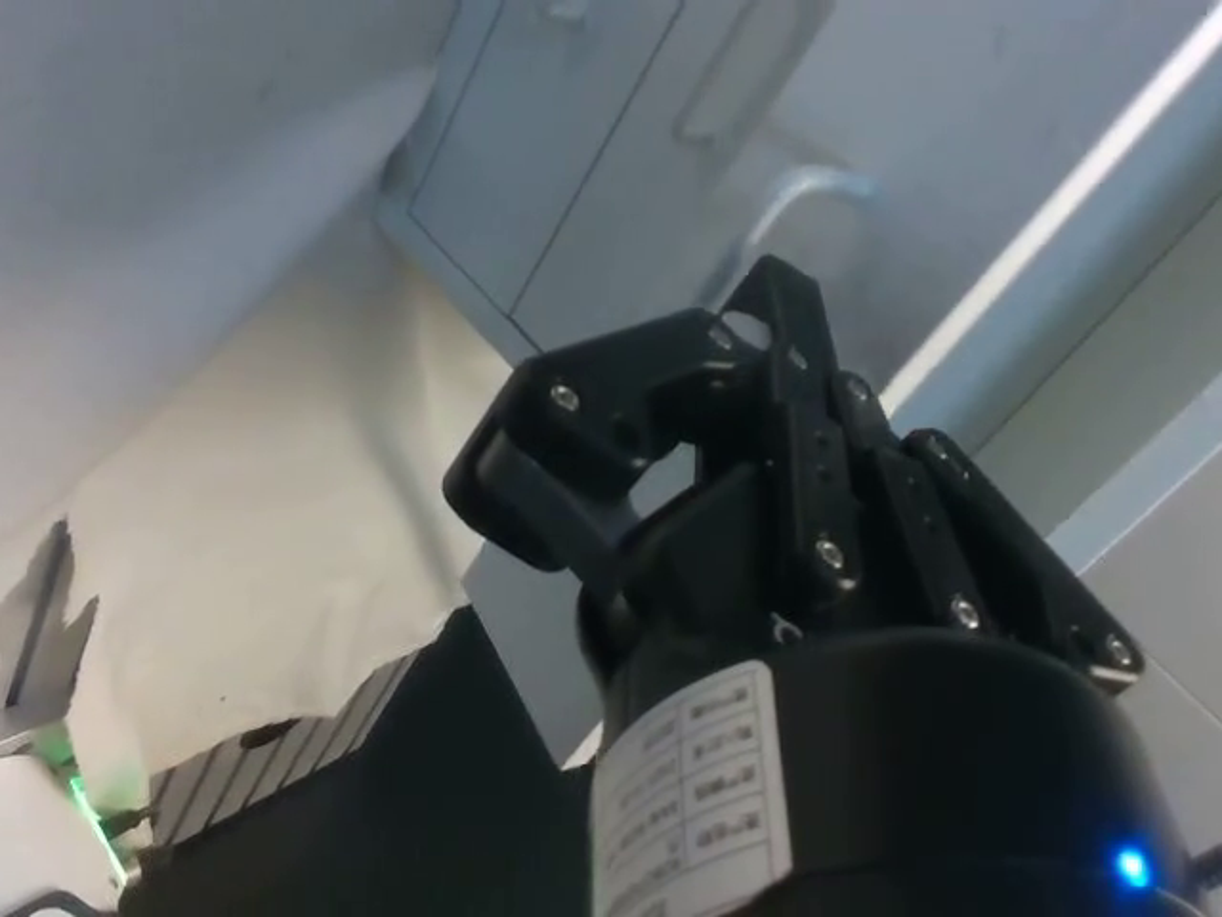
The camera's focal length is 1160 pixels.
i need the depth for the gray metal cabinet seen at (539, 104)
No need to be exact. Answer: 19 inches
